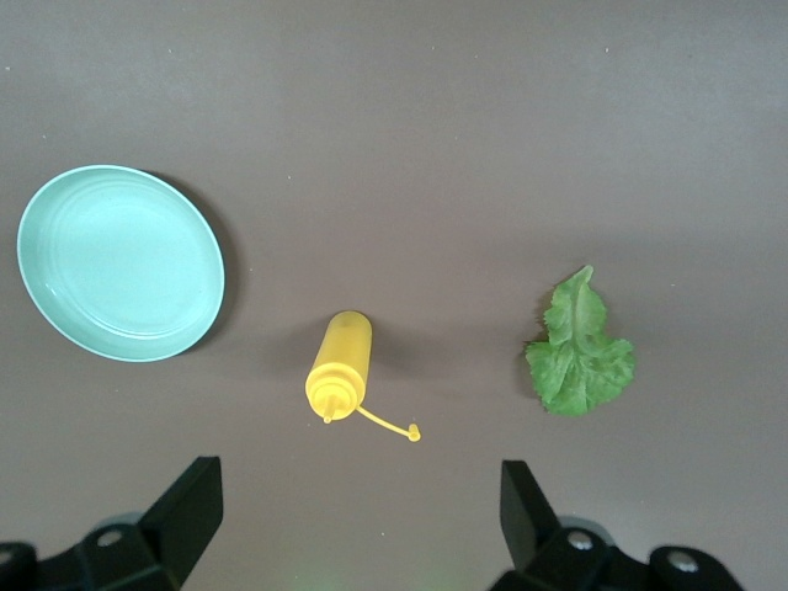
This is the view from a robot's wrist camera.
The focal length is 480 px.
Suppose the bottle at (337, 363) is dragged straight away from the leaf. Which way does it move in the camera's view, left or right? -> left
From the camera's perspective, should a hand pushing the leaf sideways toward the gripper start on its right or left side? -> right
